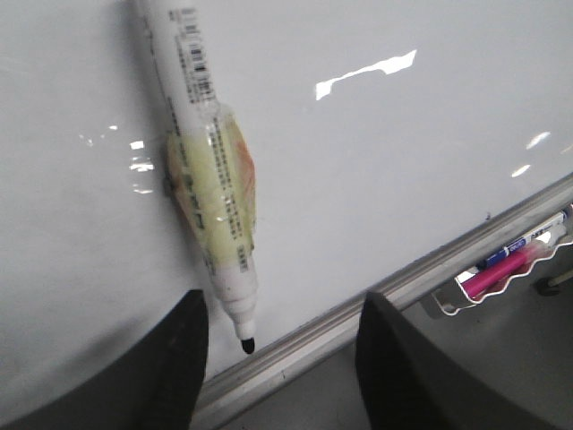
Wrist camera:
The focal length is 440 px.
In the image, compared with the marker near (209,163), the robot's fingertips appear lower.
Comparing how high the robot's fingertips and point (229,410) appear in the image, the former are higher.
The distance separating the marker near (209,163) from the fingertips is 5.3 cm.
